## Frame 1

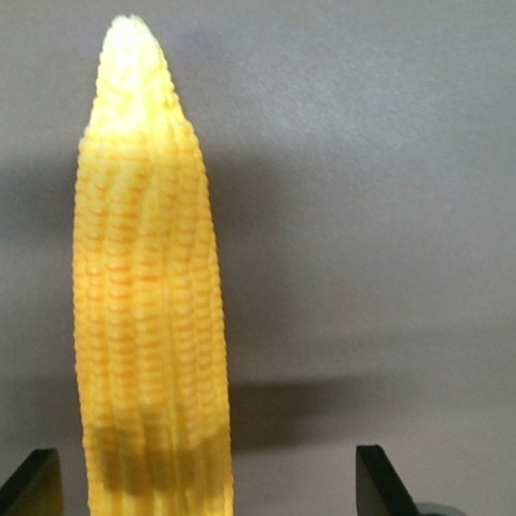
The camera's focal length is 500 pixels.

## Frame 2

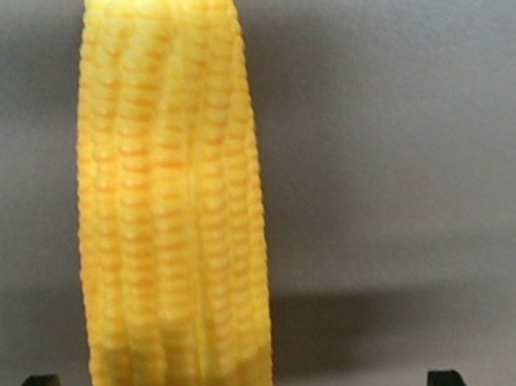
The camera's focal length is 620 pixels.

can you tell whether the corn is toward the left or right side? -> left
